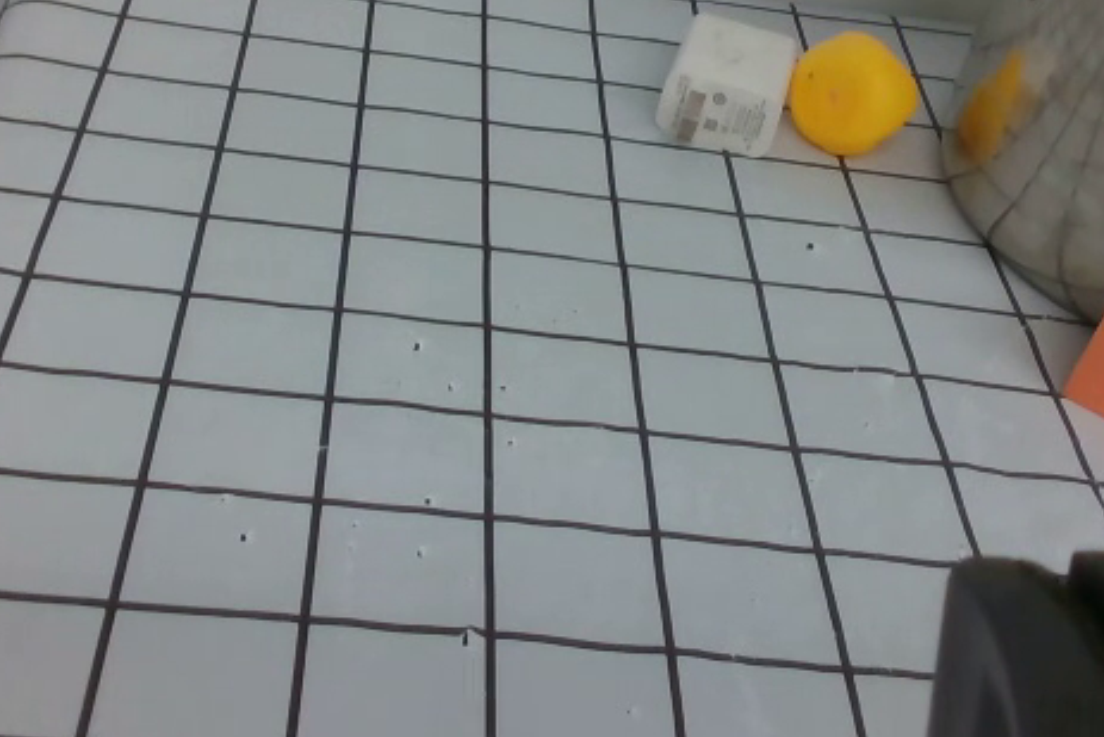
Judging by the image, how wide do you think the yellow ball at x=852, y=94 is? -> 4.8 cm
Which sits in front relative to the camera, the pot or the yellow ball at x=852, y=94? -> The pot
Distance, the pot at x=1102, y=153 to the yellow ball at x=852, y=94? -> 11.3 cm
